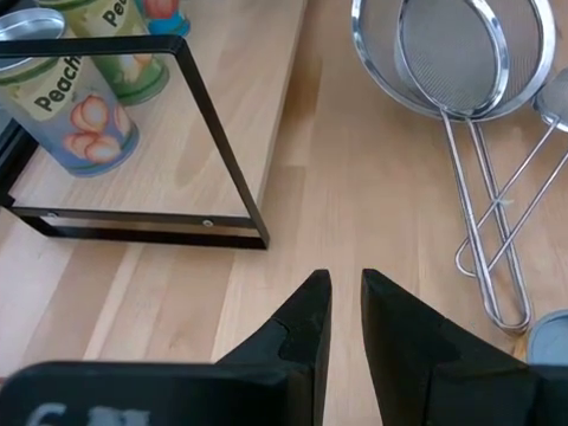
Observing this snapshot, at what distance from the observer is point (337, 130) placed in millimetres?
362

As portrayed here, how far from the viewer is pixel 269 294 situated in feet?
0.93

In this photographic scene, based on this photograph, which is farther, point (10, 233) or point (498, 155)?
point (10, 233)

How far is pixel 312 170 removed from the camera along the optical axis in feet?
1.12

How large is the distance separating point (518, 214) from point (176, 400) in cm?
31.3

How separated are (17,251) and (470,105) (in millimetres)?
406

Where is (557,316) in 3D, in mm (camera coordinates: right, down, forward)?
(158, 60, 209)

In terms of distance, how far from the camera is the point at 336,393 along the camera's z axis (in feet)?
0.78

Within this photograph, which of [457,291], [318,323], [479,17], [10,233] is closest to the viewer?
[318,323]

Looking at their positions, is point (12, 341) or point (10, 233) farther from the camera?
point (10, 233)

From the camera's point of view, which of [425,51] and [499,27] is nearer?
[425,51]

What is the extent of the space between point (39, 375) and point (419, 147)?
0.34 metres

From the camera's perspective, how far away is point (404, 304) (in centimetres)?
8.0

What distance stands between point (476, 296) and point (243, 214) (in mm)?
172

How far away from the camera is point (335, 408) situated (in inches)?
9.18

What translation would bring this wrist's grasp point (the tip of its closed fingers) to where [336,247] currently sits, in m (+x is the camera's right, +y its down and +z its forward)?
(0.024, 0.007, 0.186)

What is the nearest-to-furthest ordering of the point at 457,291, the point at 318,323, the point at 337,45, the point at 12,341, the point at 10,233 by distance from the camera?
the point at 318,323 < the point at 457,291 < the point at 12,341 < the point at 10,233 < the point at 337,45

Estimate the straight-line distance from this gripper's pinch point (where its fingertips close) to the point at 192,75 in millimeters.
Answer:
115

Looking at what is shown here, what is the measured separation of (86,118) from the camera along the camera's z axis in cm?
28.3

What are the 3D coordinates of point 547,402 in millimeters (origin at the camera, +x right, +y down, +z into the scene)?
(25, 18, 34)

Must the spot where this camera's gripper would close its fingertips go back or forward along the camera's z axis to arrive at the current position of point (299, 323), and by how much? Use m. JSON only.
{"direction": "back", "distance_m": 0.037}

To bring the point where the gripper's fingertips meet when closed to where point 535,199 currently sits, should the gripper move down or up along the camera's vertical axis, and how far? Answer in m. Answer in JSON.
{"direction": "up", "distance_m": 0.030}

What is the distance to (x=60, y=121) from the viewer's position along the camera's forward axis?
273 mm

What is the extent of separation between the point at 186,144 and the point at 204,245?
3.27 inches

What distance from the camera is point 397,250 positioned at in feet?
0.94

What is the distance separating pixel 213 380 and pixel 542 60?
0.40 m

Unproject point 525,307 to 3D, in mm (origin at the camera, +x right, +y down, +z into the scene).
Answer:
(160, 62, 242)
